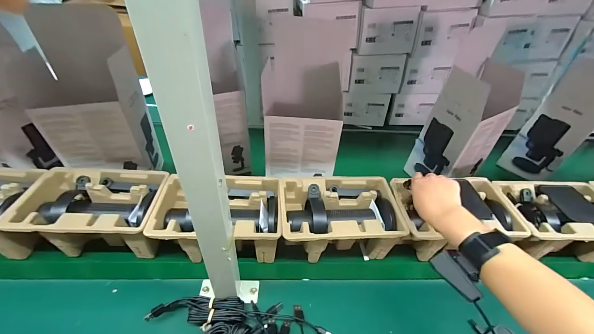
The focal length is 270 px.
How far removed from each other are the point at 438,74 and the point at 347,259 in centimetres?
59.8

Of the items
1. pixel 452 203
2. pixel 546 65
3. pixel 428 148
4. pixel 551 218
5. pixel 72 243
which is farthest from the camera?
pixel 546 65

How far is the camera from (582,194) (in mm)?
572

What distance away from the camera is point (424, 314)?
1.532 feet

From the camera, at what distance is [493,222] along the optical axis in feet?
1.689

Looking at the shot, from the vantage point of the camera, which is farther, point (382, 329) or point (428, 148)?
point (428, 148)

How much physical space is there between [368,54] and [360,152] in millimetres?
350

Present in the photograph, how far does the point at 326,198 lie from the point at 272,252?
146 mm

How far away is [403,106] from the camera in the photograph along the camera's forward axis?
2.852 feet

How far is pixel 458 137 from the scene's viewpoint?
589 mm

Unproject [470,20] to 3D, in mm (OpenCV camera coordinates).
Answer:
(450, -380, 707)

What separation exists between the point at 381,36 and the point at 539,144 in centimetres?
49.8

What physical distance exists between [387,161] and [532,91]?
48.1cm

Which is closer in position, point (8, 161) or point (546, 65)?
point (8, 161)

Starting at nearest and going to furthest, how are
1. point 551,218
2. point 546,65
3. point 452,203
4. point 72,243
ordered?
point 452,203 → point 72,243 → point 551,218 → point 546,65

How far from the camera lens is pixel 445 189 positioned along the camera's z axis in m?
0.440

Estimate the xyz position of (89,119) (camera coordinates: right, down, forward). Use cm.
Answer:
(-37.8, -8.6, 49.6)

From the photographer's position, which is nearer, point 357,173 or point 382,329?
point 382,329

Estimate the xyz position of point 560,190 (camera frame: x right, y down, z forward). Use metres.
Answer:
(0.561, 0.051, 0.580)

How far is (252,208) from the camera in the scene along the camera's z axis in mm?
524

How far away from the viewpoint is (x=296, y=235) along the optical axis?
1.490ft

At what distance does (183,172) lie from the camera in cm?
26.8

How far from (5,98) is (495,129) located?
3.167 feet
